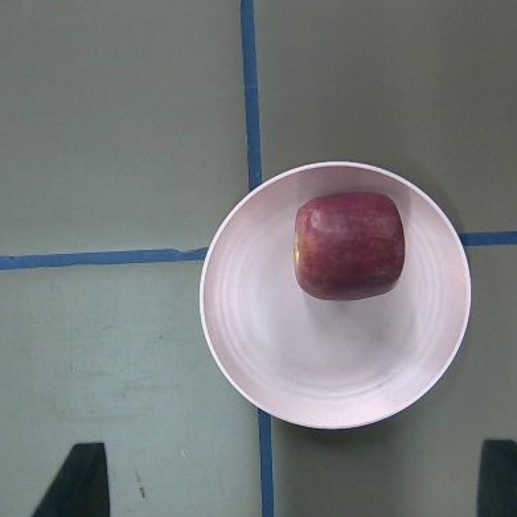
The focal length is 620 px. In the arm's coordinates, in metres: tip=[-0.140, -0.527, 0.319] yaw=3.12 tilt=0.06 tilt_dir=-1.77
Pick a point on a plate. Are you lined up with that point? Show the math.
Plate: at (318, 362)
Where the gripper would land: (267, 300)
Offset right in the image ≈ 0.038 m
Offset up in the image ≈ -0.049 m
Image right, in the arm's axes = (cos(yaw), sin(yaw)) = (cos(3.12), sin(3.12)) = (-1.000, 0.022)
Image up, in the arm's axes = (-sin(yaw), cos(yaw)) = (-0.022, -1.000)
Move = offset right × image right + offset up × image up = 0.038 × (-1.000, 0.022) + (-0.049) × (-0.022, -1.000) = (-0.037, 0.050) m
Target = tip + move = (-0.140, -0.527) + (-0.037, 0.050) = (-0.177, -0.477) m
Distance to move = √((-0.037)² + 0.050²) = 0.062 m
Lined up (within 0.02 m)? 0.062 ≥ 0.02, so no
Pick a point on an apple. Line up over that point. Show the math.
Apple: at (349, 234)
Where the gripper would land: (267, 300)
Offset right in the image ≈ 0.050 m
Offset up in the image ≈ 0.051 m
Image right, in the arm's axes = (cos(yaw), sin(yaw)) = (cos(3.12), sin(3.12)) = (-1.000, 0.022)
Image up, in the arm's axes = (-sin(yaw), cos(yaw)) = (-0.022, -1.000)
Move = offset right × image right + offset up × image up = 0.050 × (-1.000, 0.022) + 0.051 × (-0.022, -1.000) = (-0.051, -0.050) m
Target = tip + move = (-0.140, -0.527) + (-0.051, -0.050) = (-0.191, -0.577) m
Distance to move = √((-0.051)² + (-0.050)²) = 0.071 m
Already lined up (within 0.02 m)? 0.071 ≥ 0.02, so no
